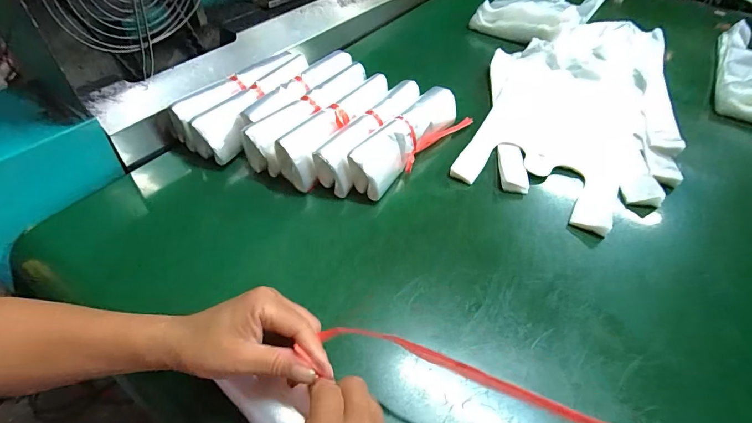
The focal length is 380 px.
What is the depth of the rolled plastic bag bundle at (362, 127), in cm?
52.2
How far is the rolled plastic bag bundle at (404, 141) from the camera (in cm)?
52.2
